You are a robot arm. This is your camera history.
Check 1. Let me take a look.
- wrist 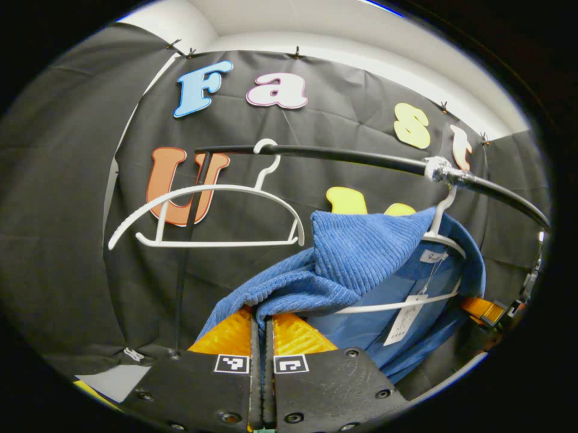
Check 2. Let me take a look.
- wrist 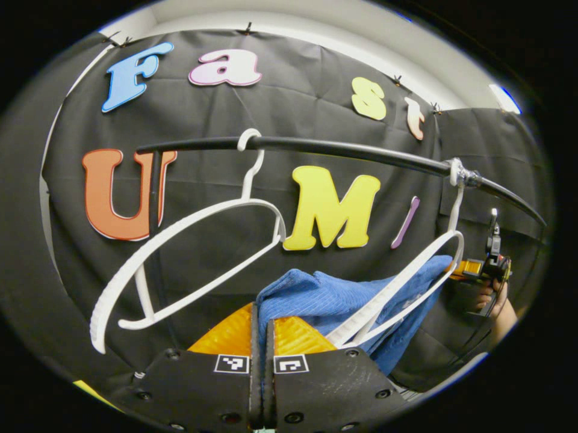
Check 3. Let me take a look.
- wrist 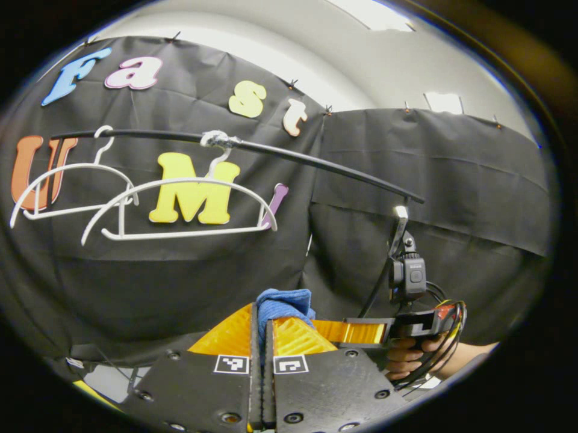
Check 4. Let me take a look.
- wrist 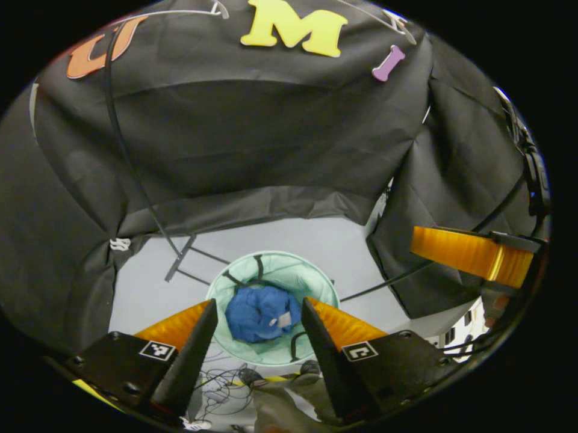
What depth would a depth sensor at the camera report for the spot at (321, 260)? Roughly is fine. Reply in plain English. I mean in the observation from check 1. That's 12 cm.
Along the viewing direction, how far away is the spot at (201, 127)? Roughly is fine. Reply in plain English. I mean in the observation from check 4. The spot at (201, 127) sits about 52 cm away.
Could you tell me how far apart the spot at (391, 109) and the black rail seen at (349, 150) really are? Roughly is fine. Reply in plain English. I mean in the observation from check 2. Around 68 cm, point to point.
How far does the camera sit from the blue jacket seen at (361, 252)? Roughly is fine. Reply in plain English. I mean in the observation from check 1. Estimated at 12 cm.
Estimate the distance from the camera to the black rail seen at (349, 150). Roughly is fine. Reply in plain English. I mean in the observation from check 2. The depth is 17 cm.
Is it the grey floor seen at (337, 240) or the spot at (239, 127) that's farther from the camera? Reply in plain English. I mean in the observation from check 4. Farther: the grey floor seen at (337, 240)
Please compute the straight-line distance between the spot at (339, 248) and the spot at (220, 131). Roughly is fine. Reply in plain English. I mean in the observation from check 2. The distance is about 55 cm.
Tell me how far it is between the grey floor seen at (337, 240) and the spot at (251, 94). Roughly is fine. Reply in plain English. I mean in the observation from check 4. I get 100 cm.
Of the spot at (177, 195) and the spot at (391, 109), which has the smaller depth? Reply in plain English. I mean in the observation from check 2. I'd say the spot at (177, 195).
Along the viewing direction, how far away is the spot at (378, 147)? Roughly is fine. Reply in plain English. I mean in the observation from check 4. About 78 cm.
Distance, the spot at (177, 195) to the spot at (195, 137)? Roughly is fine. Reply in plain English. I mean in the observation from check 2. I get 17 cm.
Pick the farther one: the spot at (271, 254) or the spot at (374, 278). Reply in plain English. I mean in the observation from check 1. The spot at (271, 254) is farther.
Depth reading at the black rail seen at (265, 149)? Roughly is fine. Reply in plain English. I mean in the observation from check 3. Depth: 28 cm.
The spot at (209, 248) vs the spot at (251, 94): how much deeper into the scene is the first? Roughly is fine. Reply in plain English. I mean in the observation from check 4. 49 cm.
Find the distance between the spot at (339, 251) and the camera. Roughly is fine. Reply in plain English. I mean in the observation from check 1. 12 cm or so.
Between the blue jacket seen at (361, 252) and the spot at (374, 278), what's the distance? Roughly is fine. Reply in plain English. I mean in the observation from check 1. Estimated: 2 cm.
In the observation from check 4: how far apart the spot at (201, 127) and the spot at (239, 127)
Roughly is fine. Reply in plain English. Approximately 13 cm.
